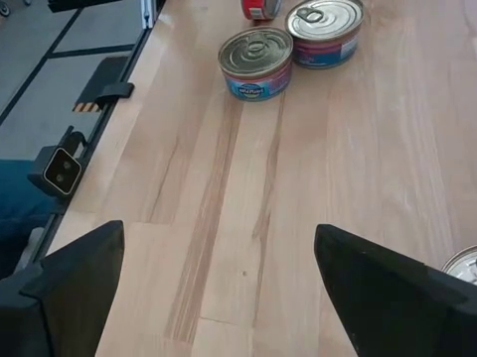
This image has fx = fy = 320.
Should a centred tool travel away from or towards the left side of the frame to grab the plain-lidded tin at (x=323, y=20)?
away from
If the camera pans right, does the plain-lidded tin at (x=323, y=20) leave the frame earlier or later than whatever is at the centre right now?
later
